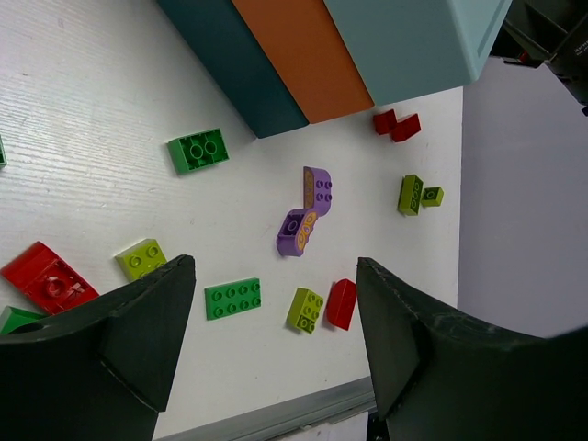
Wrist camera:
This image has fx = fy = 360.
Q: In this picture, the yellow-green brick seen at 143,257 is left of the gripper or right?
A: left
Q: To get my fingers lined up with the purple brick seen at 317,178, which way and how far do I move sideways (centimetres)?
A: 4.1 right
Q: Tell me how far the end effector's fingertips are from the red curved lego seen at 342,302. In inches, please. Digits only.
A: 13.7
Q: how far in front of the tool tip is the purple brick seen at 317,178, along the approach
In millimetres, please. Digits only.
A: 247
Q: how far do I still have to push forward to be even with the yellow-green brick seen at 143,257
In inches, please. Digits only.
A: 3.4
